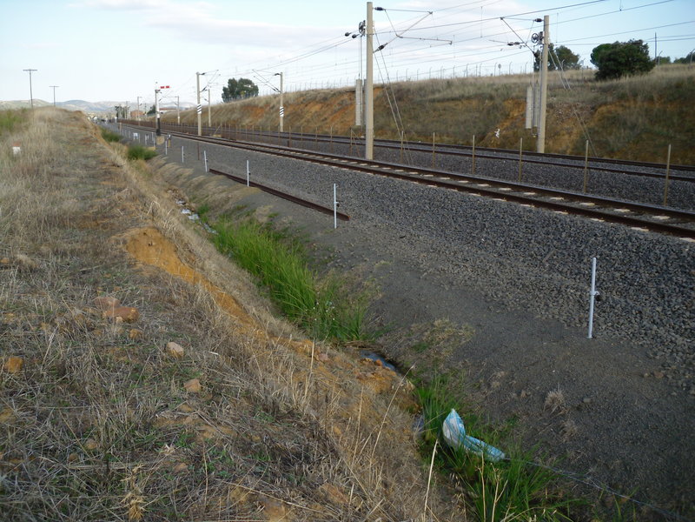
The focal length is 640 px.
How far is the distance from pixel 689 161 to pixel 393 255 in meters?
20.4

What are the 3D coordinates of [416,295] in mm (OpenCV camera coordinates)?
(1162, 578, 10789)

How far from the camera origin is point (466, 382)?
8.05m

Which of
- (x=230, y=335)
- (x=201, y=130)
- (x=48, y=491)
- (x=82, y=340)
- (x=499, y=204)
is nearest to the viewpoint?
(x=48, y=491)

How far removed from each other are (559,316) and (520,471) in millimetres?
3260

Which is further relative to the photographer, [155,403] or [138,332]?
[138,332]

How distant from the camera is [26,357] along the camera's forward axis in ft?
16.1

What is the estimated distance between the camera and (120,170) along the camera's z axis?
2031cm

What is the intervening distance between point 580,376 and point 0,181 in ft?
43.6

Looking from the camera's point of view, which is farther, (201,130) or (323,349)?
(201,130)

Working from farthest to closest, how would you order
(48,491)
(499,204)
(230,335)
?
(499,204) > (230,335) > (48,491)

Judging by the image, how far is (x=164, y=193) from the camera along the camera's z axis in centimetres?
2641

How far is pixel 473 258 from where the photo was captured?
463 inches

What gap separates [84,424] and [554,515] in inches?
159

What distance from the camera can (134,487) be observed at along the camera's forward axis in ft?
11.1

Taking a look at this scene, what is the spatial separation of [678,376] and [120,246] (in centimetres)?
722

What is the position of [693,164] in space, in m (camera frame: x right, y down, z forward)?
(14.55, -4.03, 26.94)

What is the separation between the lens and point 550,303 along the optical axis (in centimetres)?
927

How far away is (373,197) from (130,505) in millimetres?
15302

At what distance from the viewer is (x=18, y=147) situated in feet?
71.6

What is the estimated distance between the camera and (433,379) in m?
8.37

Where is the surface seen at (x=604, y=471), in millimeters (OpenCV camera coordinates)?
(2370, 1937, 5918)

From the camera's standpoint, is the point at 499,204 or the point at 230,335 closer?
the point at 230,335
